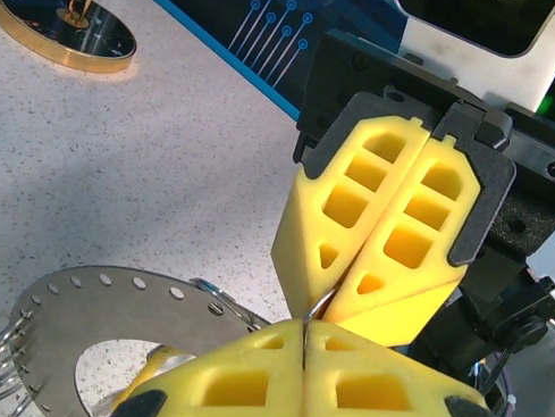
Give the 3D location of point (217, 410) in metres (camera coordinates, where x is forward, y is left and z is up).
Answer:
(0.063, 0.008, -0.028)

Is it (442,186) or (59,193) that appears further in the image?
(59,193)

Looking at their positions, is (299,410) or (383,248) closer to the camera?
(299,410)

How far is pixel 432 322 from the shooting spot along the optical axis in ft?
1.554

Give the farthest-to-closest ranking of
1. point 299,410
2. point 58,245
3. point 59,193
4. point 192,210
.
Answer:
point 192,210, point 59,193, point 58,245, point 299,410

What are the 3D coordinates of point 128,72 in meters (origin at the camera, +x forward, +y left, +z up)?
(0.549, 0.185, 0.170)

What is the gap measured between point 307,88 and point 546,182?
90 mm

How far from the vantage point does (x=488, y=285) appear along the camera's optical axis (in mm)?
165

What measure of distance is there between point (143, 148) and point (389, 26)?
0.448 meters

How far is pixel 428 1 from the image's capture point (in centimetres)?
12.1

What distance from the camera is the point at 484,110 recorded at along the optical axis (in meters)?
0.133

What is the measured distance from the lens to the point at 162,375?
0.234ft

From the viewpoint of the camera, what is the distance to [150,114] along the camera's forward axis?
1.674ft

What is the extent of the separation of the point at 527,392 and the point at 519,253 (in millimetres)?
499

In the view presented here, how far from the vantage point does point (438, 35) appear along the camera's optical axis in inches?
5.63

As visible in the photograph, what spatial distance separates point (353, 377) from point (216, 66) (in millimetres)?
693

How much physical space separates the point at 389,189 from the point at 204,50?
2.219 ft

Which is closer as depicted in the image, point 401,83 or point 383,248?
point 383,248

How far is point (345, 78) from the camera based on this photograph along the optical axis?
153 mm

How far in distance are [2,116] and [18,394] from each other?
0.244 metres

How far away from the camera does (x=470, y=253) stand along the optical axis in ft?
0.355

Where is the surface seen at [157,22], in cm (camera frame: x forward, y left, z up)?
(69.6, 19.2, 29.7)

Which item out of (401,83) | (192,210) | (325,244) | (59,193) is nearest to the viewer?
(325,244)
